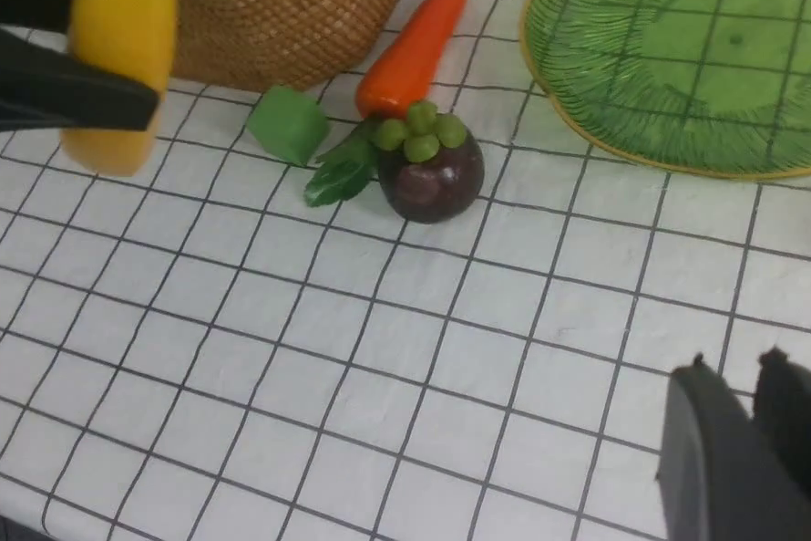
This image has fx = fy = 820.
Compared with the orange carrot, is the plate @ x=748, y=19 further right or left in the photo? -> right
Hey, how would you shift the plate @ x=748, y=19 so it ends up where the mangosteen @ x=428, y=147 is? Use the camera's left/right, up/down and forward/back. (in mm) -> 197 millimeters to the left, then 83 millimeters down, then 54 millimeters back
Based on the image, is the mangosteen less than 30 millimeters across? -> no
